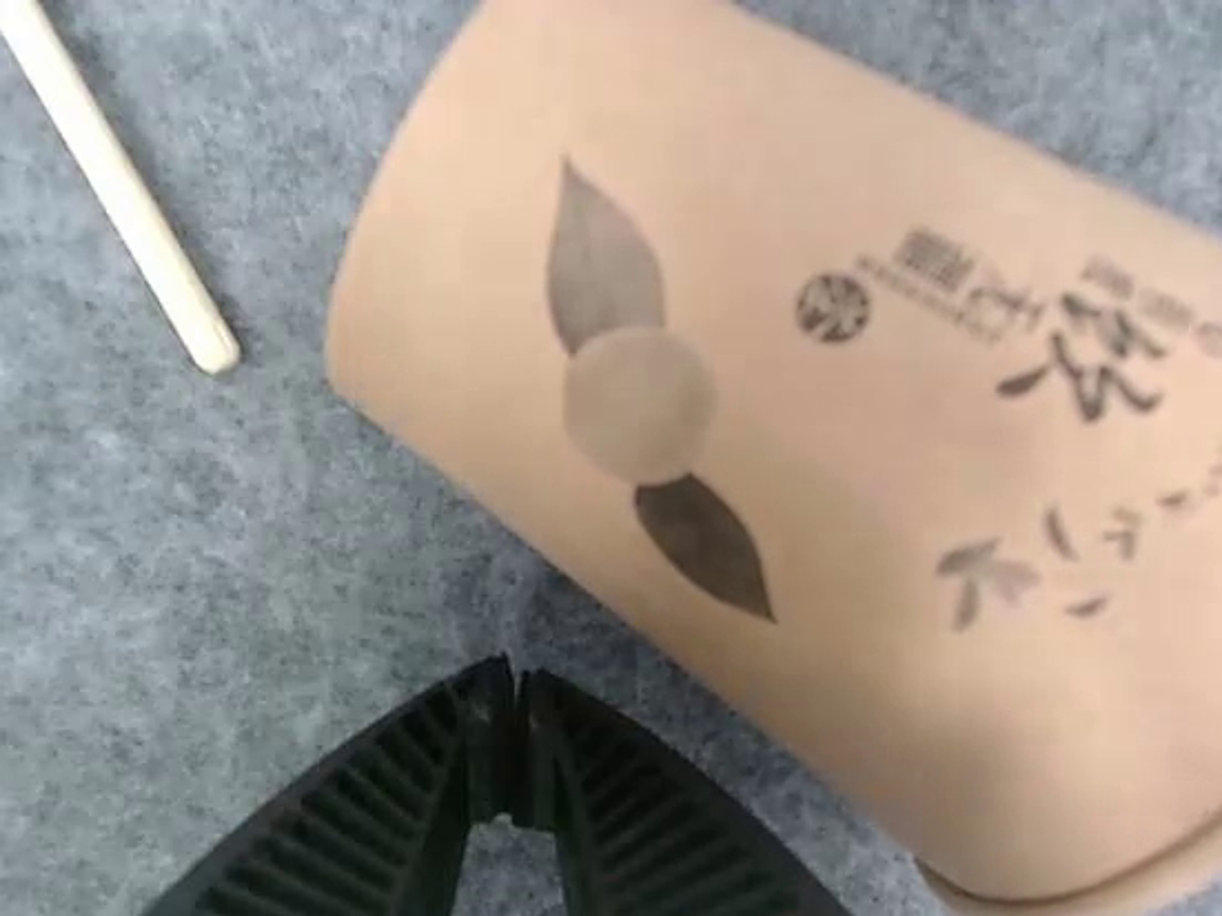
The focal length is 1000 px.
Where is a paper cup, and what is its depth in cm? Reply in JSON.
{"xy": [812, 444], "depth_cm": 8.0}
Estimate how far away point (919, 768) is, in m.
0.09
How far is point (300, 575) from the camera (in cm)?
13.0
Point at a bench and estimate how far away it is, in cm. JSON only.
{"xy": [56, 668], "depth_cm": 12.5}
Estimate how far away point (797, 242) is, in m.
0.08
